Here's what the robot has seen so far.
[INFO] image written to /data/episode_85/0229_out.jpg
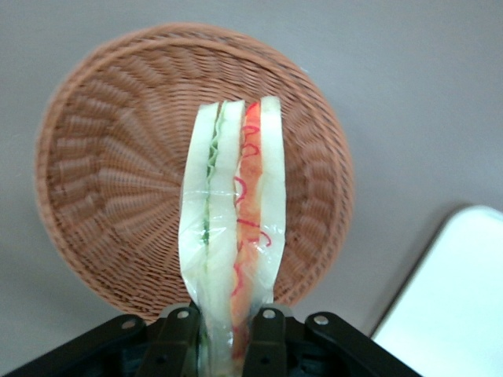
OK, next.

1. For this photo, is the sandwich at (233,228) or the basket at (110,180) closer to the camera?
The sandwich is the nearer one.
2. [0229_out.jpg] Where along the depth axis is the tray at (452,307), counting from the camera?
36.4 cm, roughly.
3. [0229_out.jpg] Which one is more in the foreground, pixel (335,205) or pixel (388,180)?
Pixel (335,205) is the nearer one.
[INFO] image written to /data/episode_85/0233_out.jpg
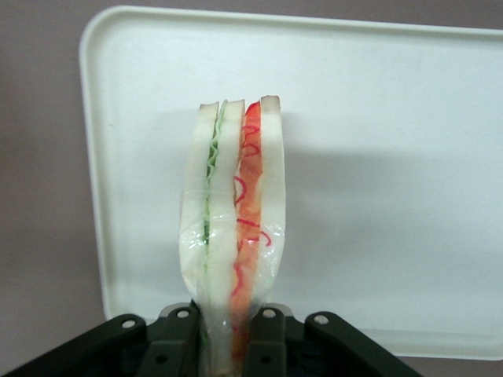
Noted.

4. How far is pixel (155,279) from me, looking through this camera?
26.3 cm.
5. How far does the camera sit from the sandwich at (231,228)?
12.6 cm.
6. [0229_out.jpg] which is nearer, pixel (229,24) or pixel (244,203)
pixel (244,203)
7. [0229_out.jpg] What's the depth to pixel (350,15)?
About 28.4 cm.
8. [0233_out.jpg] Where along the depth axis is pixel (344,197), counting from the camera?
Depth: 24.0 cm.
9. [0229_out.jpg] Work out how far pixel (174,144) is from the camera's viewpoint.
The camera is 30.9 cm from pixel (174,144).
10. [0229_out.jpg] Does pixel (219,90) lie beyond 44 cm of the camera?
Nope.
